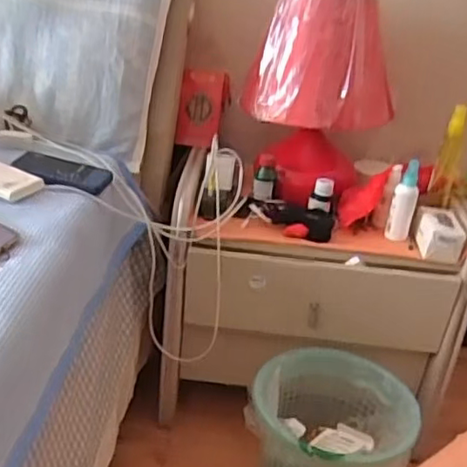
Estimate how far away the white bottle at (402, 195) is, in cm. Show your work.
Edge pixels: (415, 158), (395, 242)
Actual size ≈ 14.3 cm
Size in pixels = sqrt((415 - 395)^2 + (242 - 158)^2) = 86 px
Focal length ≈ 610 px
Depth = focal length * actual size / size in pixels = 610 * 14.3 / 86 = 101.4 cm
